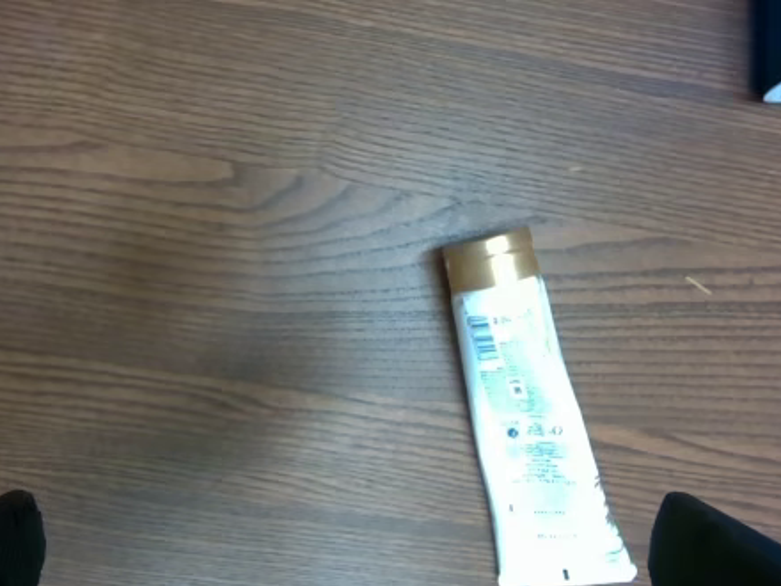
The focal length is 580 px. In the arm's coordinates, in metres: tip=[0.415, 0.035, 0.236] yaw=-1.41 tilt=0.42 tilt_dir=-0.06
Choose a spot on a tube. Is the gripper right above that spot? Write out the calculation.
Tube: pixel (558, 540)
Spot straight below the gripper: (296, 362)
Gap right in the picture ≈ 0.145 m
Gap up in the picture ≈ -0.095 m
Picture right, in the arm's axes = (cos(yaw), sin(yaw)) = (cos(-1.41), sin(-1.41)) = (0.160, -0.987)
Picture up, in the arm's axes = (-sin(yaw), cos(yaw)) = (0.987, 0.160)
Move = gap right × picture right + gap up × picture up = 0.145 × (0.160, -0.987) + (-0.095) × (0.987, 0.160) = (-0.071, -0.158) m
New position = tip + move = (0.415, 0.035) + (-0.071, -0.158) = (0.344, -0.123) m
Distance to move = √((-0.071)² + (-0.158)²) = 0.173 m
Lined up (within 0.02 m)? 0.173 ≥ 0.02, so no
